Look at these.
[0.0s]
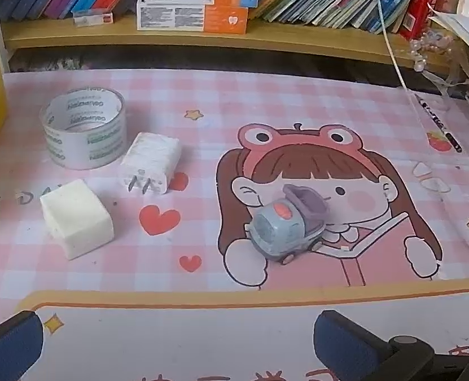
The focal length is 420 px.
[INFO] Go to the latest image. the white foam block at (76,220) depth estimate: 0.295 meters.
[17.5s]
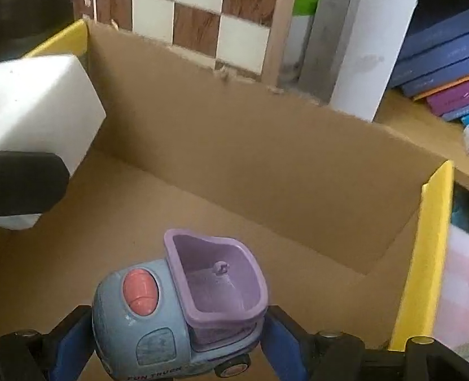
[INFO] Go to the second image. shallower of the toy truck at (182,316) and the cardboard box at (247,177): The toy truck.
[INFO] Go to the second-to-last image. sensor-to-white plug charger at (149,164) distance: 0.352 meters.
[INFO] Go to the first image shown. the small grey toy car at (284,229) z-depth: 0.303 meters.
